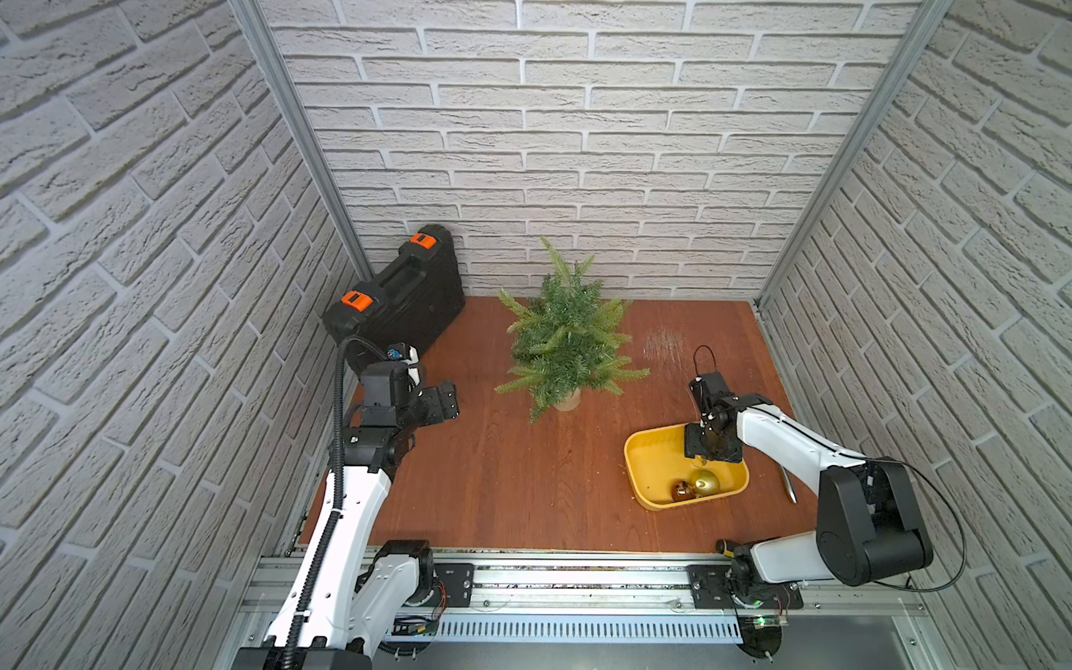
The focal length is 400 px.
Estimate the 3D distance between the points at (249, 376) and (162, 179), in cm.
33.7
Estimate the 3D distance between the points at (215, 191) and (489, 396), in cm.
65.3
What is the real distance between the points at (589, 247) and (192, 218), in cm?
83.7
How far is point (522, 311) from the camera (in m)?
0.802
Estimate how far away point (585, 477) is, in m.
0.893
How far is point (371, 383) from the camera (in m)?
0.558
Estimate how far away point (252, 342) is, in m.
0.742
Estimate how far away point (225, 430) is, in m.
0.685
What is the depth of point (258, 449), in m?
0.765
